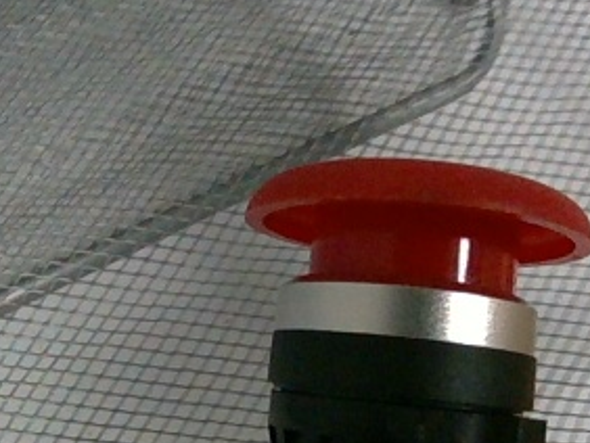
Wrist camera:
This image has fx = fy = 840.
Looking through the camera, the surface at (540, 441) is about 91 mm away.
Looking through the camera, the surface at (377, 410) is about 79 mm away.
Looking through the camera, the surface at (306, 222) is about 90 mm away.
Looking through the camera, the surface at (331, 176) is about 84 mm away.
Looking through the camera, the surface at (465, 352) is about 80 mm away.
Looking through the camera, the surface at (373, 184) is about 81 mm away.
